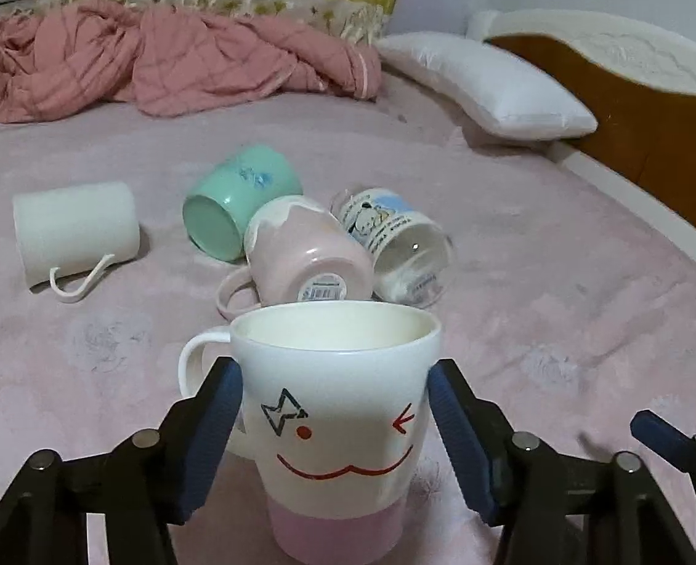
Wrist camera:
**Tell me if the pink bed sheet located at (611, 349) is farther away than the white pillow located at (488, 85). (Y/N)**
N.

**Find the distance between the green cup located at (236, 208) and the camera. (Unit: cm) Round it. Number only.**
30

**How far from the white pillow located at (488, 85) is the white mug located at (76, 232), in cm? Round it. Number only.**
83

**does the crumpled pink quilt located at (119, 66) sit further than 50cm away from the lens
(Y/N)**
Y.

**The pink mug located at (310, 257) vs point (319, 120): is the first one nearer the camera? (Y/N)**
Y.

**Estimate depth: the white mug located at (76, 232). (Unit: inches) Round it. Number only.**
9

